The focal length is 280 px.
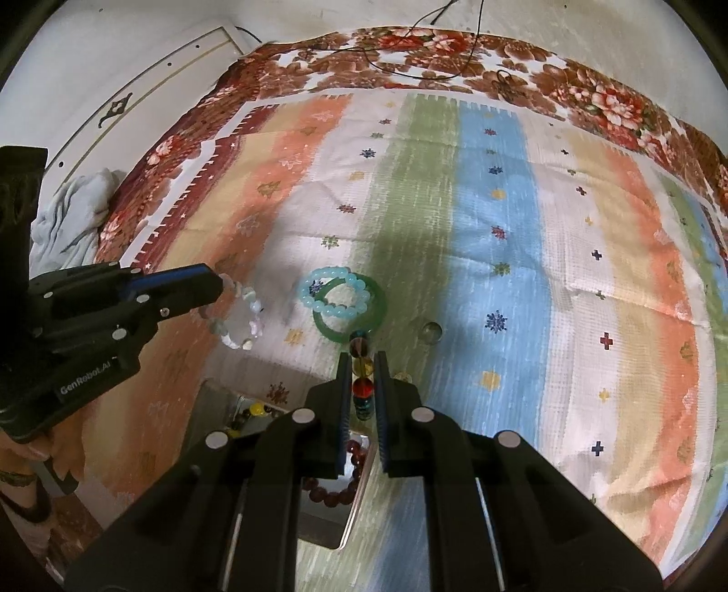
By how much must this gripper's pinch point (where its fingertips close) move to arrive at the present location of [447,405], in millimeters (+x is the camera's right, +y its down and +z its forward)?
(73, 61, 95)

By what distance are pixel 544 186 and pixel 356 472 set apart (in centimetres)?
42.1

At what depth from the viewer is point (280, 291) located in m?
0.299

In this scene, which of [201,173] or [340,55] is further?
[340,55]

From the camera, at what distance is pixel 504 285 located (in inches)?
10.46

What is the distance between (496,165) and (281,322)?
364 millimetres

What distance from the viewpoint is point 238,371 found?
0.260 m

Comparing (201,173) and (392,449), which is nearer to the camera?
(392,449)

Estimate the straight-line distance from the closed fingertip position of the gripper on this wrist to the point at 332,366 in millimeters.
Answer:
133

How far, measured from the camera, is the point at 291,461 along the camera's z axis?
62 mm

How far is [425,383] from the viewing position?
23.7 cm

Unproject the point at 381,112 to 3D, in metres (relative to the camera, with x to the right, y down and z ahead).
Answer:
(0.033, -0.343, 0.445)

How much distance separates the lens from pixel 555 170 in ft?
1.100

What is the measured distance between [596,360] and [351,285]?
280mm

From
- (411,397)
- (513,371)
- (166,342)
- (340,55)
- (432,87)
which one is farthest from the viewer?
(340,55)

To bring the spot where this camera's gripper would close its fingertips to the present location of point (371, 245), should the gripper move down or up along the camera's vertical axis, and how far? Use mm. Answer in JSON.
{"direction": "up", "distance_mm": 92}

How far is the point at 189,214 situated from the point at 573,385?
58.4cm

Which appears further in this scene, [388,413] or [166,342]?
[166,342]

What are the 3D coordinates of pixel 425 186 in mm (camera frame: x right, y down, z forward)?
(80, -141, 340)

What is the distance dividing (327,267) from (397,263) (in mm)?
77

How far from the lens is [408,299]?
0.276 m

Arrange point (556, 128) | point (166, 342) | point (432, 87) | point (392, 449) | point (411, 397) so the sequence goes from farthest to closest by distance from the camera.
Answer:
1. point (432, 87)
2. point (556, 128)
3. point (166, 342)
4. point (411, 397)
5. point (392, 449)

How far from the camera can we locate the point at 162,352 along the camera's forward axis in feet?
0.895

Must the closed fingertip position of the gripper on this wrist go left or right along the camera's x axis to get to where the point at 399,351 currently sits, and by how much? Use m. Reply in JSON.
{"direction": "right", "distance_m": 0.032}

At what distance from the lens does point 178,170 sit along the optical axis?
1.541ft

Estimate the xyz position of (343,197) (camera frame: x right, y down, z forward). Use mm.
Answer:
(-26, -127, 351)

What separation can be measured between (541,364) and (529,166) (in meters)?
0.300
